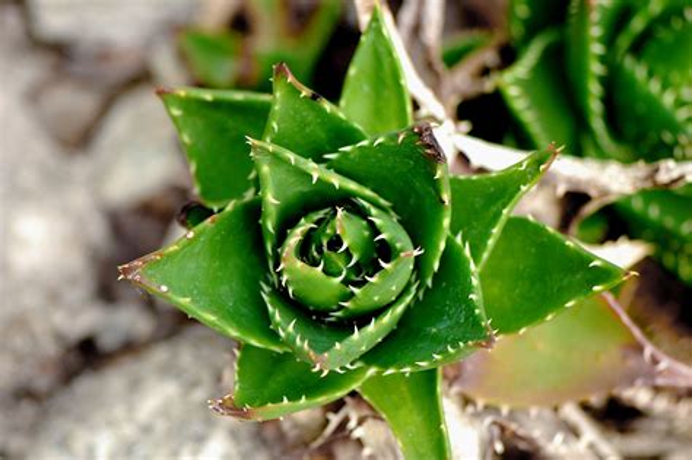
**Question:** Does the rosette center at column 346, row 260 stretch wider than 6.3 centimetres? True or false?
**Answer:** False

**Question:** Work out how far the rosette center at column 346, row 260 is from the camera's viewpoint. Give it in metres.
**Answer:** 0.380 metres

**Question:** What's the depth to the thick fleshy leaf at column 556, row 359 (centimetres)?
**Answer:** 44.0 centimetres

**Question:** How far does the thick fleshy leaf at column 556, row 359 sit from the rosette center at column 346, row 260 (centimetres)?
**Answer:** 9.4 centimetres

